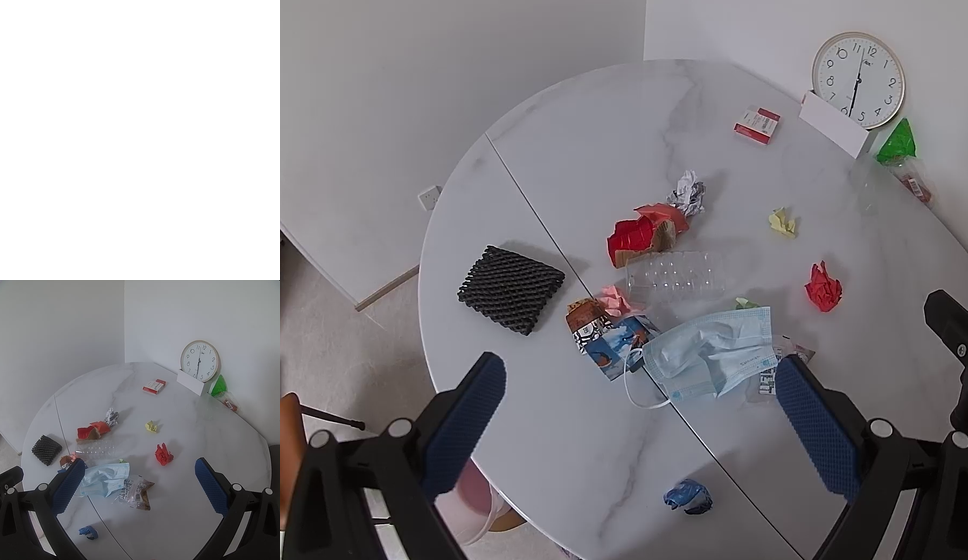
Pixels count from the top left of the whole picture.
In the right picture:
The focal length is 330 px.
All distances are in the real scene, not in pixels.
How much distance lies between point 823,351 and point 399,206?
4.649 ft

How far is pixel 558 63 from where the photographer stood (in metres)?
1.04

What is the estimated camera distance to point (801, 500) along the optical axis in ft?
0.93

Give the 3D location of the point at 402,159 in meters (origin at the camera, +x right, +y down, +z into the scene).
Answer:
(-0.814, -0.426, 0.951)

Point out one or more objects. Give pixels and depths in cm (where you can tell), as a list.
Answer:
- wall clock (859, 80): 53.6 cm
- crumpled red paper (824, 287): 39.3 cm
- clear plastic bottle (676, 277)
- foil wad (688, 193): 47.6 cm
- torn red carton (641, 236): 43.4 cm
- round marble table (560, 437): 34.0 cm

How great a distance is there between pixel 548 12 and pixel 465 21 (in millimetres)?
297

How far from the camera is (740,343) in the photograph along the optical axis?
37.6 centimetres

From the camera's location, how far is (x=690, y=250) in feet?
1.56

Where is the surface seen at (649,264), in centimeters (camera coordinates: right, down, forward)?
(3.5, -2.1, 46.4)

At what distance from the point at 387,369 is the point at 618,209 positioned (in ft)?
4.16

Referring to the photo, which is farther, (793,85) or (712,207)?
(793,85)

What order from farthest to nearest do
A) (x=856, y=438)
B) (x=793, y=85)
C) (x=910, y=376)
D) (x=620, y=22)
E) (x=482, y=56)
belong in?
1. (x=620, y=22)
2. (x=482, y=56)
3. (x=793, y=85)
4. (x=910, y=376)
5. (x=856, y=438)

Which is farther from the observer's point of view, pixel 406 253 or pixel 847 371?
pixel 406 253

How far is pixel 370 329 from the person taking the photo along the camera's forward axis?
1.20 metres

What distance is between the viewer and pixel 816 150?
0.63 m

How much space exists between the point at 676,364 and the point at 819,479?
241 mm

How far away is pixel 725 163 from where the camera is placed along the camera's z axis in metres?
0.59

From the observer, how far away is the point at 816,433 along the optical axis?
3.02 inches
